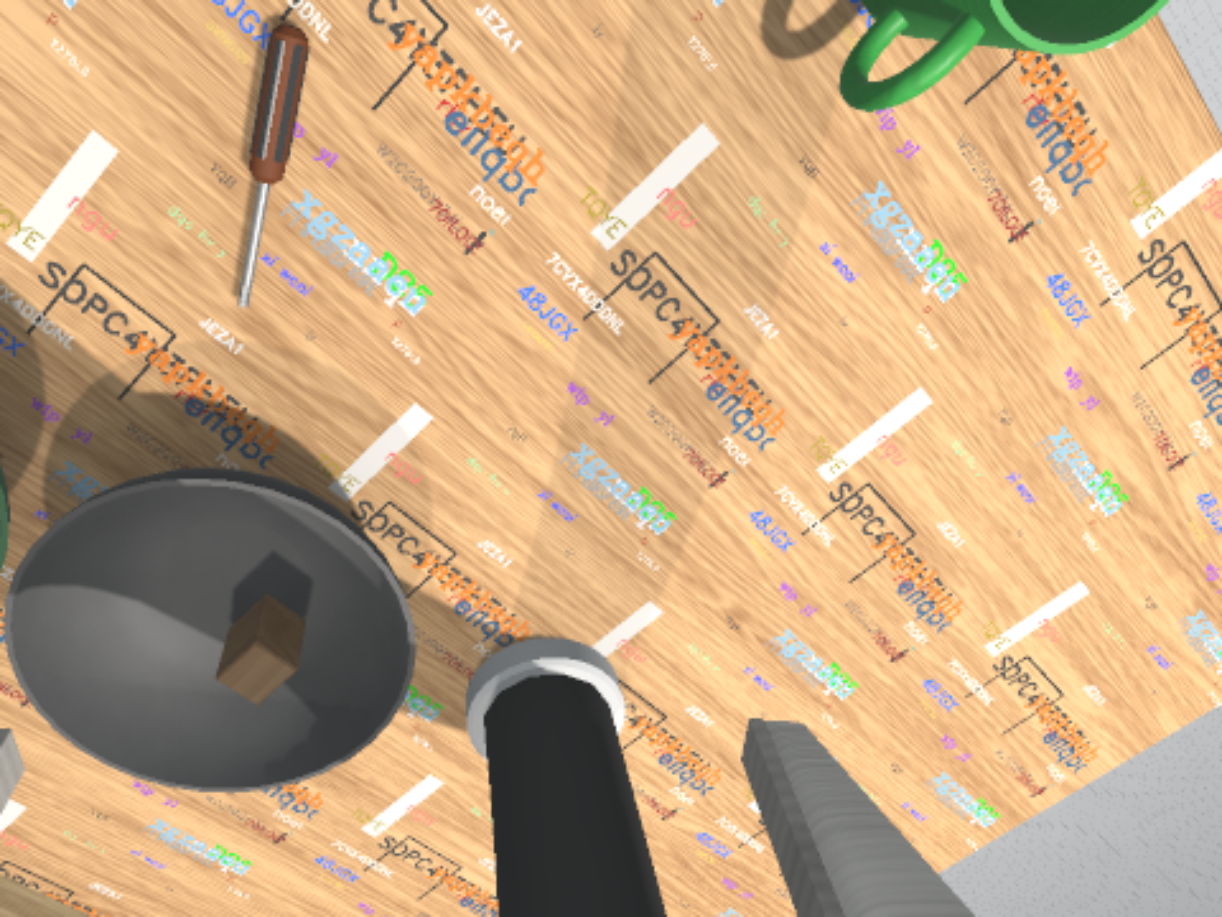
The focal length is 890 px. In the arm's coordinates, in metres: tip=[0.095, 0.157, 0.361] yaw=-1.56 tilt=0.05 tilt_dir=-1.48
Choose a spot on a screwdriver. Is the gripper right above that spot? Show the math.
Screwdriver: pixel (273, 128)
Where the gripper would land: (401, 210)
Offset right in the image ~ -0.048 m
Offset up in the image ~ 0.036 m
Image right, in the arm's axes = (cos(yaw), sin(yaw)) = (cos(-1.56), sin(-1.56)) = (0.011, -1.000)
Image up, in the arm's axes = (-sin(yaw), cos(yaw)) = (1.000, 0.011)
Move = offset right * image right + offset up * image up = -0.048 * (0.011, -1.000) + 0.036 * (1.000, 0.011) = (0.035, 0.048) m
New position = tip + move = (0.095, 0.157) + (0.035, 0.048) = (0.130, 0.205) m
Length of the move = sqrt(0.035**2 + 0.048**2) = 0.059 m
Lined up (within 0.02 m)? 0.059 >= 0.02, so no
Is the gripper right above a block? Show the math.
Block: pixel (260, 650)
Where the gripper would land: (401, 210)
Offset right in the image ~ -0.074 m
Offset up in the image ~ -0.196 m
Image right, in the arm's axes = (cos(yaw), sin(yaw)) = (cos(-1.56), sin(-1.56)) = (0.011, -1.000)
Image up, in the arm's axes = (-sin(yaw), cos(yaw)) = (1.000, 0.011)
Move = offset right * image right + offset up * image up = -0.074 * (0.011, -1.000) + (-0.196) * (1.000, 0.011) = (-0.197, 0.072) m
New position = tip + move = (0.095, 0.157) + (-0.197, 0.072) = (-0.102, 0.229) m
Length of the move = sqrt((-0.197)**2 + 0.072**2) = 0.210 m
Lined up (within 0.02 m)? 0.210 >= 0.02, so no
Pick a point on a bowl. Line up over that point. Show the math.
Bowl: pixel (169, 610)
Where the gripper would land: (401, 210)
Offset right in the image ~ -0.128 m
Offset up in the image ~ -0.202 m
Image right, in the arm's axes = (cos(yaw), sin(yaw)) = (cos(-1.56), sin(-1.56)) = (0.011, -1.000)
Image up, in the arm's axes = (-sin(yaw), cos(yaw)) = (1.000, 0.011)
Move = offset right * image right + offset up * image up = -0.128 * (0.011, -1.000) + (-0.202) * (1.000, 0.011) = (-0.203, 0.126) m
New position = tip + move = (0.095, 0.157) + (-0.203, 0.126) = (-0.108, 0.283) m
Length of the move = sqrt((-0.203)**2 + 0.126**2) = 0.239 m
Lined up already (within 0.02 m)? 0.239 >= 0.02, so no
